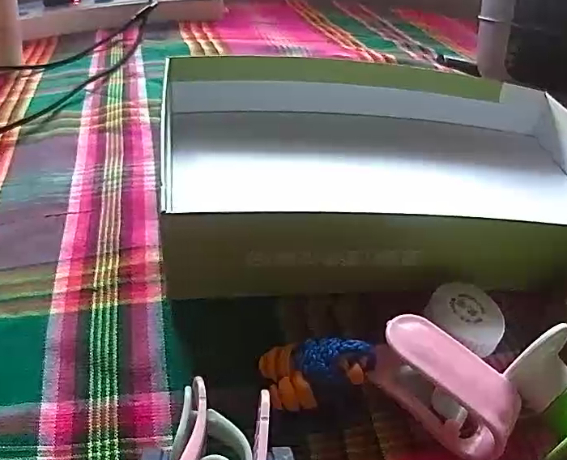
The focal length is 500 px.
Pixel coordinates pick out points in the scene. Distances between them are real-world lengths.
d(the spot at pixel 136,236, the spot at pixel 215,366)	7cm.
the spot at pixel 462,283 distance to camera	16cm.
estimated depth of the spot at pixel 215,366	14cm.
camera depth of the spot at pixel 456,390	12cm.
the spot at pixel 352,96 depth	28cm.
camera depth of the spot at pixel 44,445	12cm.
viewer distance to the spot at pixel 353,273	16cm.
